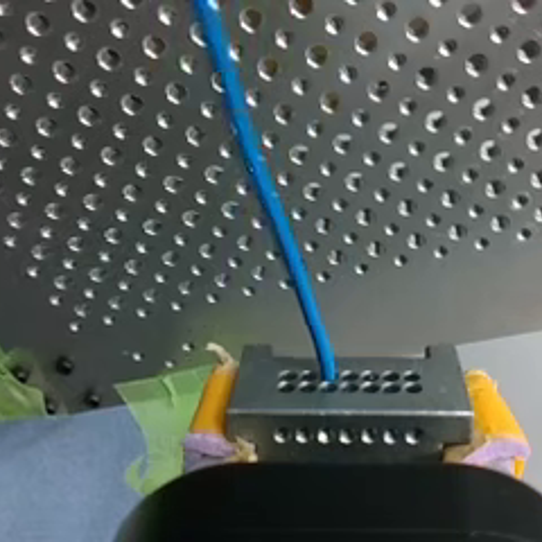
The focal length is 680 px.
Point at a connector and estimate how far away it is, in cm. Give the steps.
Pixel: (346, 396)
Edge pixels: (229, 404), (470, 404)
Size in the image = 470 - 229 = 241 px
Actual size: about 3.7 cm
Depth = focal length * actual size / size in the image = 680 * 3.7 / 241 = 10.4 cm
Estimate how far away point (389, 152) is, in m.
0.29
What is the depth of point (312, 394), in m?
0.10
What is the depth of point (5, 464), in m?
0.50
